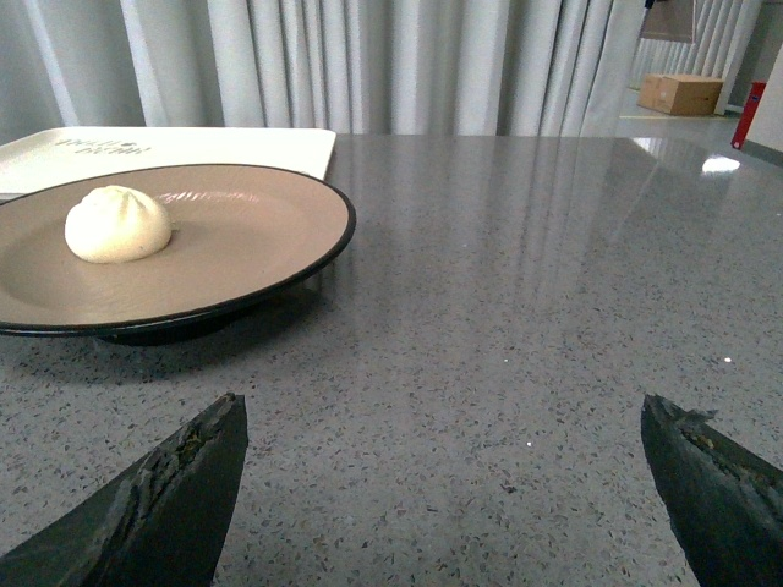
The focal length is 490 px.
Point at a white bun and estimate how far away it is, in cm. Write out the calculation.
Pixel: (118, 225)
Opposite edges: (118, 186), (118, 262)
Span in the image = 262 - 186 = 76 px
True span ≈ 4.6 cm
Distance = focal length · true span / span in the image = 490 · 4.6 / 76 = 29.7 cm
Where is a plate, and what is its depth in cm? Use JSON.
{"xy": [257, 229], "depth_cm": 32.8}
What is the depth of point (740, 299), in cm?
31.2
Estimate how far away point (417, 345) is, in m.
0.263
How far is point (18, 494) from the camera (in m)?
0.179
